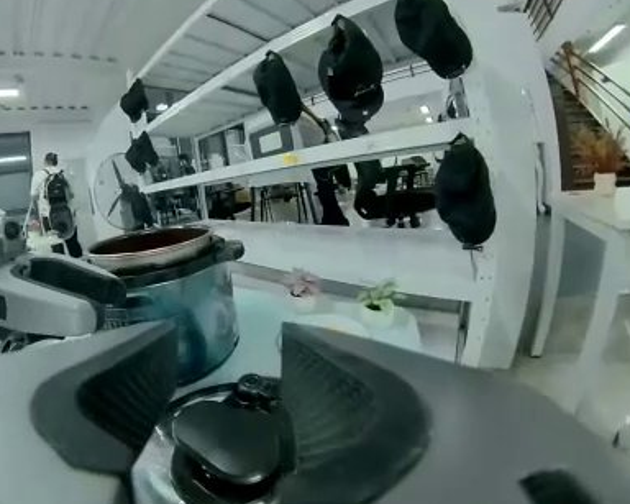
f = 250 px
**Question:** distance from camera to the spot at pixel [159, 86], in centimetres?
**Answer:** 141.4 centimetres

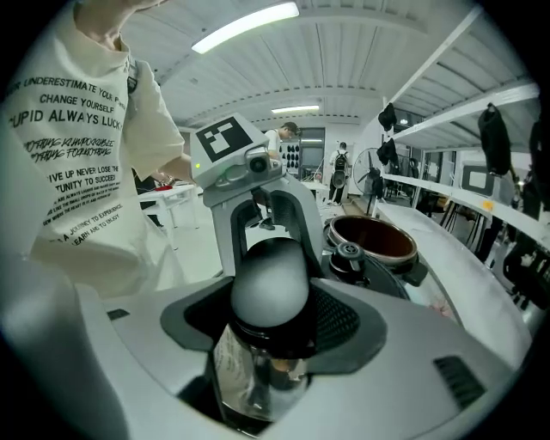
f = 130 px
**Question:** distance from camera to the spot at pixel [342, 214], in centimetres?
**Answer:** 293.0 centimetres

